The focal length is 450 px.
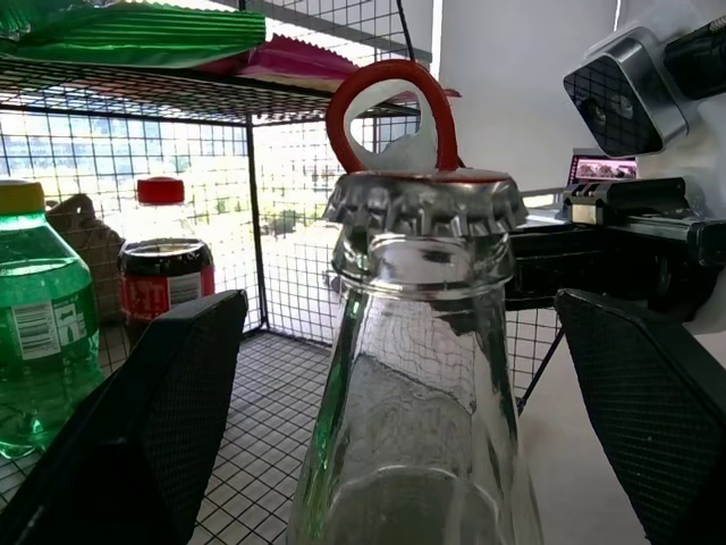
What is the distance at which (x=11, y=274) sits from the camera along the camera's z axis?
22.6cm

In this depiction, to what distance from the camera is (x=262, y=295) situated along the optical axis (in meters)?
0.453

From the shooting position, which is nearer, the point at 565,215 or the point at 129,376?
the point at 129,376

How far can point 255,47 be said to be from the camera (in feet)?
0.509

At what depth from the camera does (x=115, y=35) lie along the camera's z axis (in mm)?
124

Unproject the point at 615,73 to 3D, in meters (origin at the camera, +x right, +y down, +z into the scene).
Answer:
(0.079, -0.063, 0.140)

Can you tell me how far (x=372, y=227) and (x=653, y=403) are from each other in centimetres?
5.3

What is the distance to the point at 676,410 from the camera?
0.063 meters

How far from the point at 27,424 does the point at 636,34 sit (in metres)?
0.336

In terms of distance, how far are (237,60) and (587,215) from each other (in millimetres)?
138

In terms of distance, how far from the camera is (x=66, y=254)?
9.89 inches

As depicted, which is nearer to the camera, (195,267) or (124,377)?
(124,377)

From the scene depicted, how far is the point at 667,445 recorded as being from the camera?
0.064 m

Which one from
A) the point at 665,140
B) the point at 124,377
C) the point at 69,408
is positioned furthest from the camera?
the point at 69,408

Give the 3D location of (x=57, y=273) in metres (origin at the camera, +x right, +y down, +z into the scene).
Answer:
(-0.167, 0.000, 0.241)

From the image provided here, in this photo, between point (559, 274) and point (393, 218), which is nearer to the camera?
point (393, 218)

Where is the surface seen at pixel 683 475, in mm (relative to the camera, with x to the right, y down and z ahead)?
(44, 28, 61)

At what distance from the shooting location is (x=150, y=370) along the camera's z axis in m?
0.063

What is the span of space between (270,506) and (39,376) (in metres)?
0.145

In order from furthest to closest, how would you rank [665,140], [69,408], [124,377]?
[69,408]
[665,140]
[124,377]

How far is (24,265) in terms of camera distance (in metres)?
0.231

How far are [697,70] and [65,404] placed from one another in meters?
0.327

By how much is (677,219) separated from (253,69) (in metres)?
0.153
